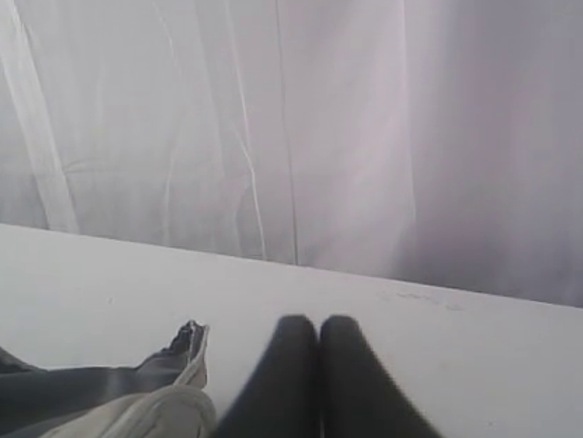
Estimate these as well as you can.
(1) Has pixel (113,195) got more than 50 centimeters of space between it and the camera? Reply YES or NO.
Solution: YES.
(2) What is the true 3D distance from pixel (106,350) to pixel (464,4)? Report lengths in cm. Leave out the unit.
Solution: 50.5
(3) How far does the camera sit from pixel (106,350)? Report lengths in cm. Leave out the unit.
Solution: 71.6
